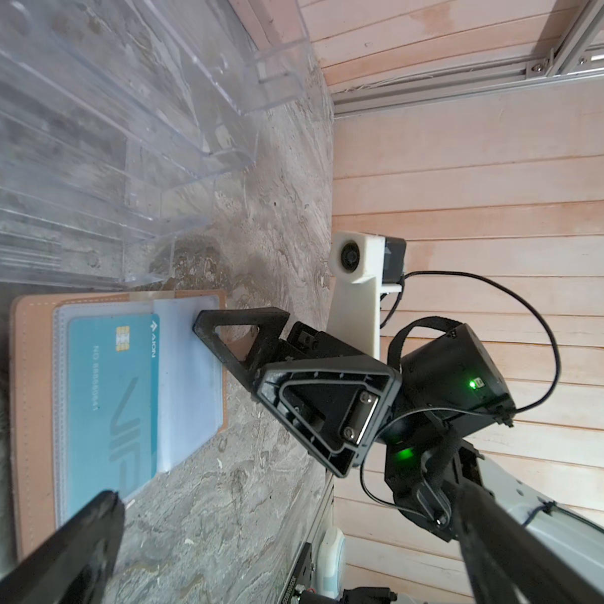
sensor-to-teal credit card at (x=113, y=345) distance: 16.2 cm
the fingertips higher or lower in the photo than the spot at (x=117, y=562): higher
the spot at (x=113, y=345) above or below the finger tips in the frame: above
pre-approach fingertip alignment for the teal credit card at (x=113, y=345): left 8.3 cm, up 0.1 cm
